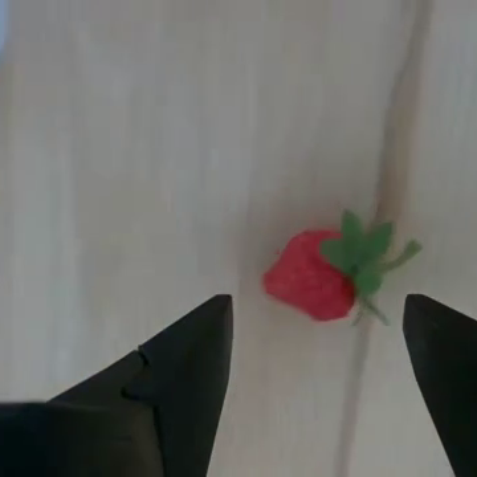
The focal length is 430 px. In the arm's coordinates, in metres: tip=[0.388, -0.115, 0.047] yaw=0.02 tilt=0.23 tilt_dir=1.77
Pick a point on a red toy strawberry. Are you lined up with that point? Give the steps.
Red toy strawberry: at (327, 270)
Going straight down, the gripper lands at: (317, 283)
Offset right in the picture: about 0.003 m
Offset up in the picture: about 0.005 m
Picture right, in the arm's axes = (cos(yaw), sin(yaw)) = (cos(0.02), sin(0.02)) = (1.000, 0.020)
Picture up, in the arm's axes = (-sin(yaw), cos(yaw)) = (-0.020, 1.000)
Move = offset right * picture right + offset up * picture up = 0.003 * (1.000, 0.020) + 0.005 * (-0.020, 1.000) = (0.003, 0.005) m
New position = tip + move = (0.388, -0.115) + (0.003, 0.005) = (0.391, -0.110) m
Distance to move = sqrt(0.003^2 + 0.005^2) = 0.006 m
Lined up (within 0.02 m)? 0.006 < 0.02, so yes
